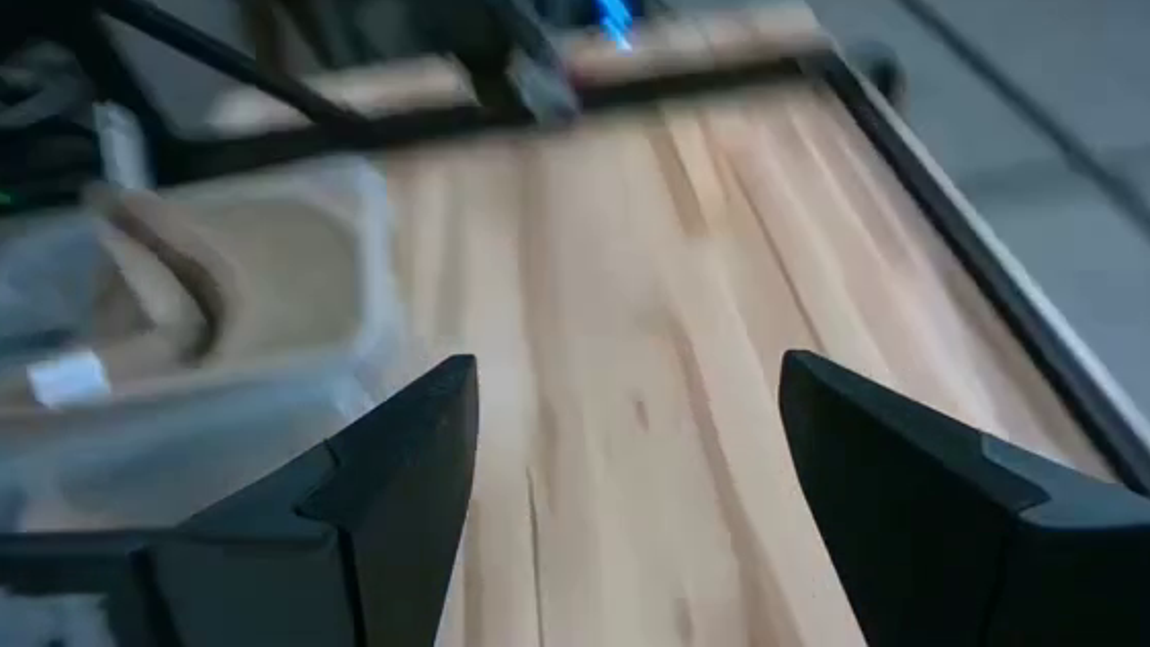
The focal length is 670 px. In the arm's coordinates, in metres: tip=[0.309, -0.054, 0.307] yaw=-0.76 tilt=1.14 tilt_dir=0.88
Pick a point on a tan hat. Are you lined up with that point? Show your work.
Tan hat: pixel (174, 291)
Where the gripper would land if it went straight down: below the image
Offset right in the image ≈ -0.307 m
Offset up in the image ≈ 0.230 m
Image right, in the arm's axes = (cos(yaw), sin(yaw)) = (cos(-0.76), sin(-0.76)) = (0.725, -0.689)
Image up, in the arm's axes = (-sin(yaw), cos(yaw)) = (0.689, 0.725)
Move = offset right × image right + offset up × image up = -0.307 × (0.725, -0.689) + 0.230 × (0.689, 0.725) = (-0.064, 0.378) m
Goal = tip + move = (0.309, -0.054) + (-0.064, 0.378) = (0.245, 0.324) m
Length of the move = √((-0.064)² + 0.378²) = 0.383 m
Lined up (within 0.02 m)? 0.383 ≥ 0.02, so no
